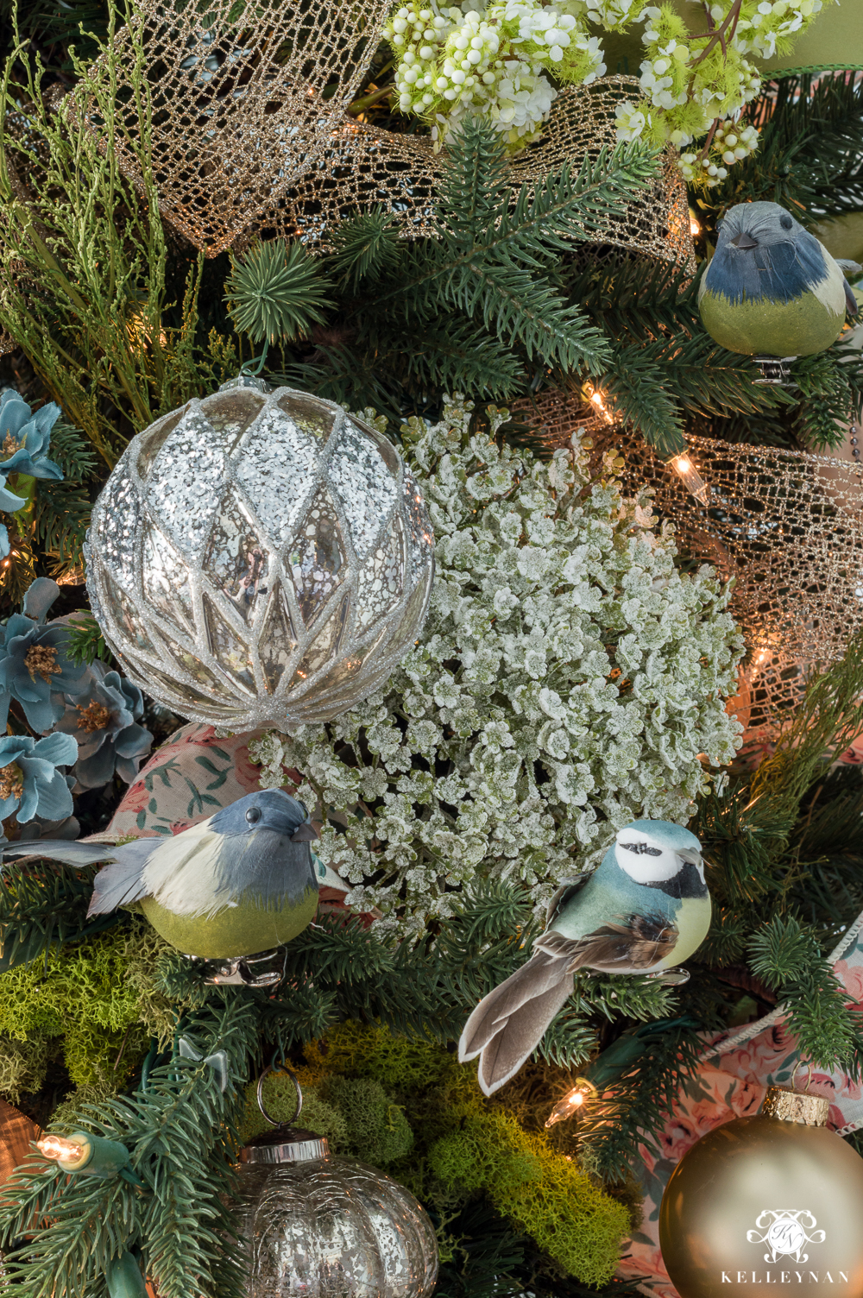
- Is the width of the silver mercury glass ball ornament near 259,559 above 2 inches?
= Yep.
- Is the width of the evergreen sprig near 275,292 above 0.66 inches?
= Yep.
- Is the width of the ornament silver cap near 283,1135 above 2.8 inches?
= Nope.
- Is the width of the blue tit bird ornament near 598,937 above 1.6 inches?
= Yep.
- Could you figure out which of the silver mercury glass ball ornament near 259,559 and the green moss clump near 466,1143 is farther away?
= green moss clump
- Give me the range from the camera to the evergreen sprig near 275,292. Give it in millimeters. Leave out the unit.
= 569
